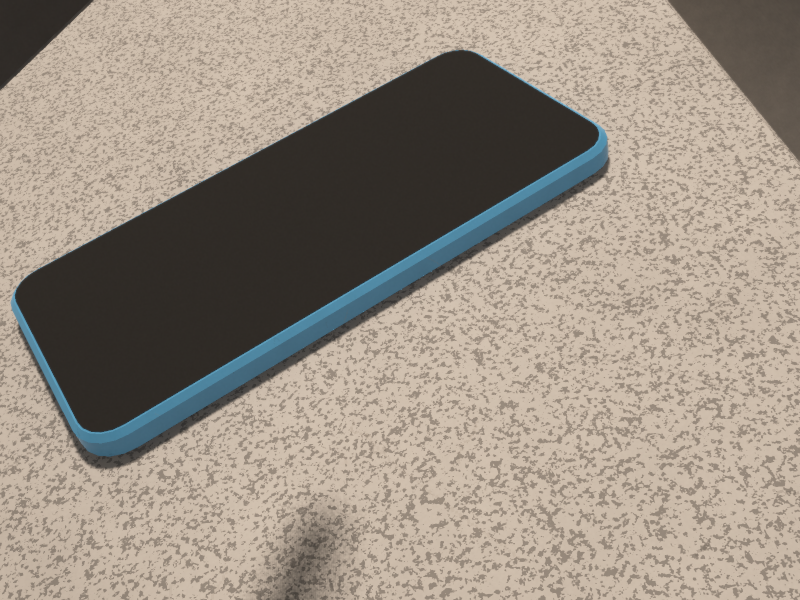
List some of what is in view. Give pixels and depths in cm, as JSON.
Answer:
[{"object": "phone", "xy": [294, 243], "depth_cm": 26.4}]

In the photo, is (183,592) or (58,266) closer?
(183,592)

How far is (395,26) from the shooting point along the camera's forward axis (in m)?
0.35

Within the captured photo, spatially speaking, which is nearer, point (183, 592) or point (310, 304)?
point (183, 592)

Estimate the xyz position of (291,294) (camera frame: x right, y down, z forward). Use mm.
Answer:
(-27, -1, 250)

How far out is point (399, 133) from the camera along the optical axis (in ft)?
0.95

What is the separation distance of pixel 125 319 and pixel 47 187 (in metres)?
0.09

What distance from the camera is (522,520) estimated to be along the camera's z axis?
0.20 m

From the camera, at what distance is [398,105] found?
0.30 meters

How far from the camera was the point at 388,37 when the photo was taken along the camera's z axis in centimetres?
34.6

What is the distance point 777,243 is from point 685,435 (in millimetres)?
61

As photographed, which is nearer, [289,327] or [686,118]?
[289,327]

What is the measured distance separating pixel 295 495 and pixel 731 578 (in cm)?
8.9

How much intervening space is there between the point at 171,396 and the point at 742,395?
0.13m

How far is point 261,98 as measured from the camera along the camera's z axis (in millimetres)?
336

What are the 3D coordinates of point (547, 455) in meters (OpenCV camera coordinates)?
(0.031, 0.032, 0.210)

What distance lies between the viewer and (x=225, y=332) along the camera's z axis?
0.806ft

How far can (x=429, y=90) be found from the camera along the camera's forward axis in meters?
0.30
